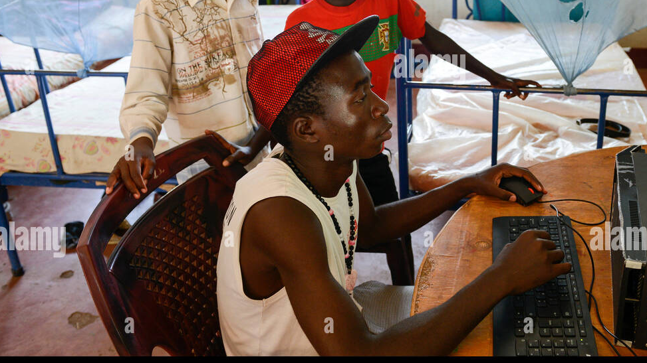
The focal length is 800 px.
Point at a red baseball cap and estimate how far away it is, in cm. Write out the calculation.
Pixel: (296, 65)
Opposite edges: (251, 101), (376, 15)
Apparent size = √((376 − 251)² + (101 − 15)²) = 152 px
Physical size ≈ 27.9 cm
Distance from the camera = focal length × physical size / apparent size = 800 × 27.9 / 152 = 146.8 cm
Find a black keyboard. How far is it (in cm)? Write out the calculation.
Pixel: (542, 301)
Opposite edges: (530, 217), (550, 355)
Apparent size = √((550 − 530)² + (355 − 217)²) = 139 px
Physical size ≈ 24.9 cm
Distance from the camera = focal length × physical size / apparent size = 800 × 24.9 / 139 = 143.3 cm
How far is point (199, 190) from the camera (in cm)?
161.6
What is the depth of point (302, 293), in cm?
133.4
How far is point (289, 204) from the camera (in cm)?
139.8
